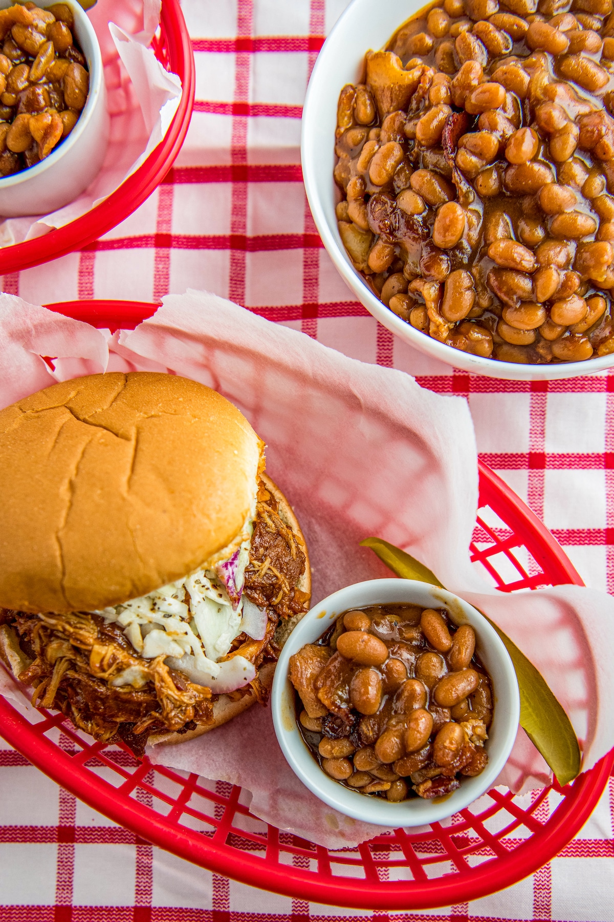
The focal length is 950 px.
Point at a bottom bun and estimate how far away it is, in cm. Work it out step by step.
Position in the image: (280, 636)
Edges: (186, 741), (300, 527)
Apparent span = √((300 − 186)² + (741 − 527)²) = 242 px
Actual span ≈ 8.2 cm
Distance from the camera = focal length × actual span ÷ apparent span = 950 × 8.2 ÷ 242 = 32.2 cm
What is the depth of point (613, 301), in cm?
31.0
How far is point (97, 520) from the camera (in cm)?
26.9
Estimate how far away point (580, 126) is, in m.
0.300
